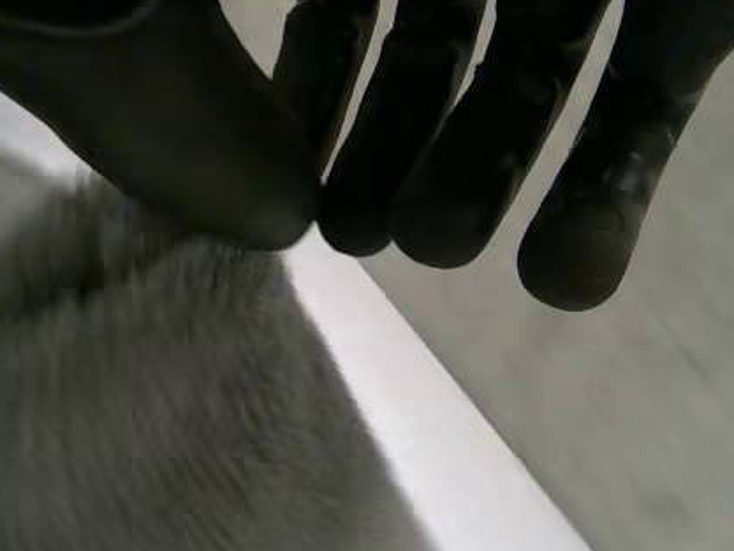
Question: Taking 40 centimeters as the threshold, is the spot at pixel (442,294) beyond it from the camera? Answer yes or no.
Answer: yes

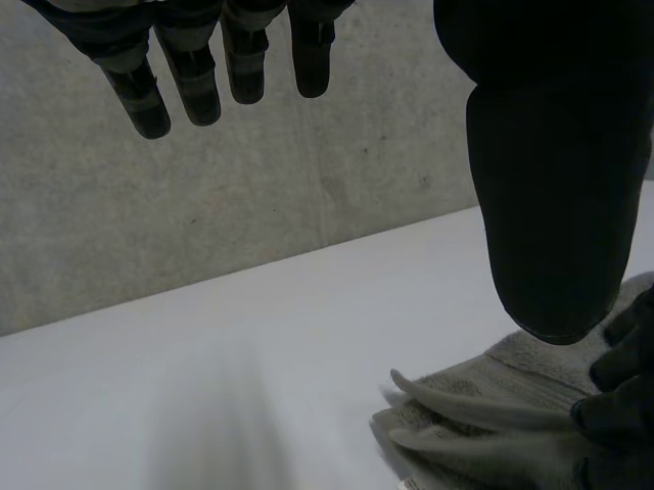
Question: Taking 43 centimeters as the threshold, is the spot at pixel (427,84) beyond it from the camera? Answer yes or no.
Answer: yes

